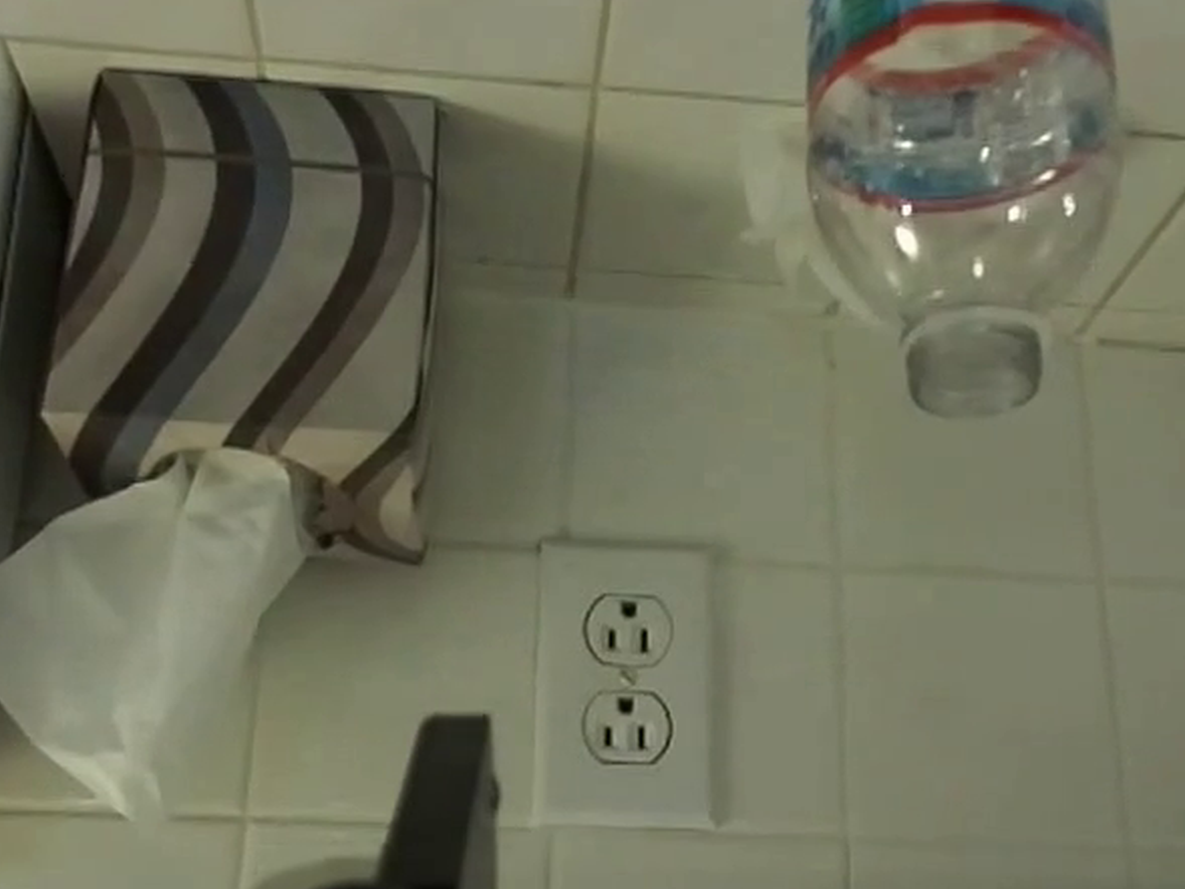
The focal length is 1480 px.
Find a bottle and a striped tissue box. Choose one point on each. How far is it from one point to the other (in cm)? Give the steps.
Bottle: pixel (964, 123), depth: about 27.8 cm
Striped tissue box: pixel (250, 264), depth: about 47.7 cm
Offset across the image: about 18.5 cm
Depth offset = 47.7 - 27.8 = 19.9 cm
Total distance = sqrt(offset across the image^2 + depth offset^2) = sqrt(18.5^2 + 19.9^2) = 27.2 cm
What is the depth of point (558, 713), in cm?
55.6
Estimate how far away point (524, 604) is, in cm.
57.1
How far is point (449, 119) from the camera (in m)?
0.517
